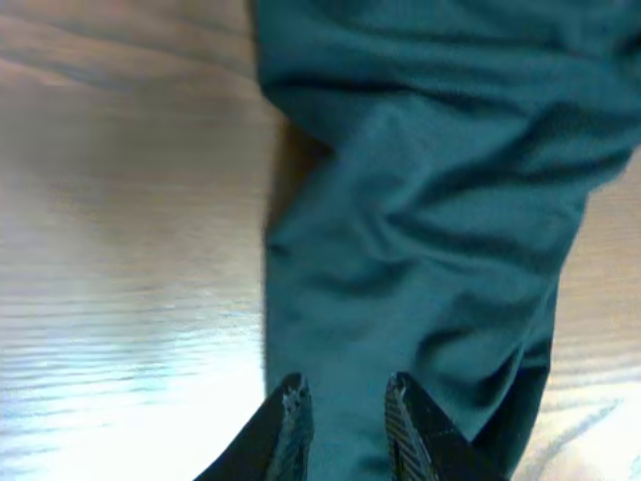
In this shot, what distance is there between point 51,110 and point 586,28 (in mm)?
291

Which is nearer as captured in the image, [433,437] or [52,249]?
[433,437]

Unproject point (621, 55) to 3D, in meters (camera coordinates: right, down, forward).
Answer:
(0.193, -0.119, 0.263)

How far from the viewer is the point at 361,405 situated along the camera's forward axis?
21.1cm

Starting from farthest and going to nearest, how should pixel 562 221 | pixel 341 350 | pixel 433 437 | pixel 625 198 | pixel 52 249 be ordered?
pixel 625 198
pixel 562 221
pixel 341 350
pixel 52 249
pixel 433 437

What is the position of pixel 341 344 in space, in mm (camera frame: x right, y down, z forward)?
(10, 50, 208)

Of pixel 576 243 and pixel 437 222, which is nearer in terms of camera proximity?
pixel 437 222

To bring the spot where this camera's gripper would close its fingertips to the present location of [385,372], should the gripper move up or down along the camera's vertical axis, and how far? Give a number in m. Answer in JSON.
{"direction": "down", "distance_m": 0.032}

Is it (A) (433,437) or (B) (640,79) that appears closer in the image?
(A) (433,437)

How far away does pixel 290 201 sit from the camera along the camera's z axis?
0.668 feet

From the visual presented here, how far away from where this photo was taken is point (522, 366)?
0.24m

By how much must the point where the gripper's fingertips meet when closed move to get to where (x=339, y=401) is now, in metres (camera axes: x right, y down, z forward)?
(0.004, 0.044, 0.113)

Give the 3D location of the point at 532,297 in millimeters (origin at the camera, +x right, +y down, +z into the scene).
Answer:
(121, 33, 240)

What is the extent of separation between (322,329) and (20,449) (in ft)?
0.41

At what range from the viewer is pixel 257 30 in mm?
198

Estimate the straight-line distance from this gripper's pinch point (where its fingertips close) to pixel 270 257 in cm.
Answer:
10.9

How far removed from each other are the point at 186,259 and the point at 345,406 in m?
0.10

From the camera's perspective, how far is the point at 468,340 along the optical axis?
22.9 cm

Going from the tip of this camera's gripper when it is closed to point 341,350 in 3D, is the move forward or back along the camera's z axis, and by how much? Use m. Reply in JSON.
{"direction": "forward", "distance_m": 0.113}

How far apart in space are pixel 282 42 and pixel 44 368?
0.548ft

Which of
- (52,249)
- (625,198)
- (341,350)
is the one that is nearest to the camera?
(52,249)

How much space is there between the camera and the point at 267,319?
0.20m

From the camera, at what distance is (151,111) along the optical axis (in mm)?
186

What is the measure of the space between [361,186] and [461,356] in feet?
0.35

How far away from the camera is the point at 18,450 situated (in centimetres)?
17.2

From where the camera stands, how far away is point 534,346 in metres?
0.24

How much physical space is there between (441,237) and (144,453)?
0.550 ft
